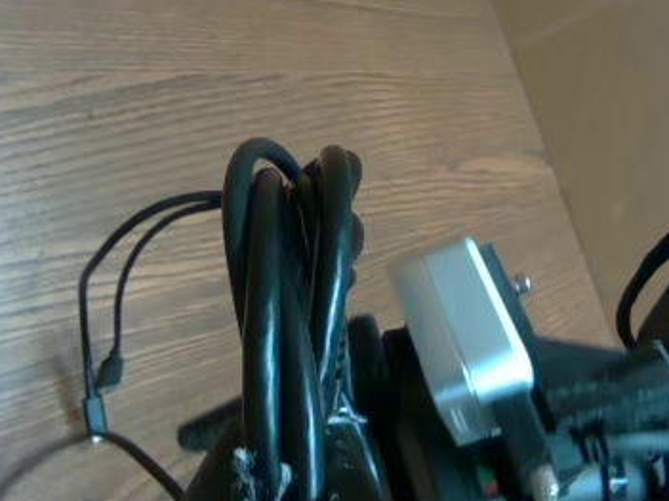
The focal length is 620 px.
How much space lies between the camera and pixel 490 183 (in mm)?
810

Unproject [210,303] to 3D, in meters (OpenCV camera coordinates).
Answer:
(-0.096, 0.041, 0.474)

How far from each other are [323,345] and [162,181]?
1.335ft

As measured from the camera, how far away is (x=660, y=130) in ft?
2.793

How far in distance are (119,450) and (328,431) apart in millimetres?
359

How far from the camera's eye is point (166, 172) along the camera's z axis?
476 mm

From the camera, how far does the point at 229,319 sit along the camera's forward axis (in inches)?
19.04

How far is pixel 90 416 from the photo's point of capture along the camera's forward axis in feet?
1.280

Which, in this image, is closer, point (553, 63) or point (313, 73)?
point (313, 73)

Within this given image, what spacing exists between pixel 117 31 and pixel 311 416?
0.468 m

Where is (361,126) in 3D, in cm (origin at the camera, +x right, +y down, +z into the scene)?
(2.7, -13.1, 65.5)

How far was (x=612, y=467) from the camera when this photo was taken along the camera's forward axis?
0.201m

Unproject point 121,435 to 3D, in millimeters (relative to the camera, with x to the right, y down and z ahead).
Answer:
(-141, 122, 403)

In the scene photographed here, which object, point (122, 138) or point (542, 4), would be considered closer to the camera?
point (122, 138)

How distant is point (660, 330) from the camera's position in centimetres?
20.4

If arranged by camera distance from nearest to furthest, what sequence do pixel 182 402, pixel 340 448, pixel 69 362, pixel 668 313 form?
pixel 340 448 < pixel 668 313 < pixel 69 362 < pixel 182 402

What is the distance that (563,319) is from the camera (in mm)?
851

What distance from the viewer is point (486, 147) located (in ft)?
2.709

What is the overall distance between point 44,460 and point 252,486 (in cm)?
34.8

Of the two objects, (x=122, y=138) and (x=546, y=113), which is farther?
(x=546, y=113)

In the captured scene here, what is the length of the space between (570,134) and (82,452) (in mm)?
799

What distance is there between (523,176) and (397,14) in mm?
288

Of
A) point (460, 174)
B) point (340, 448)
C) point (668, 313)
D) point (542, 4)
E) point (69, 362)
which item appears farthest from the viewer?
point (542, 4)
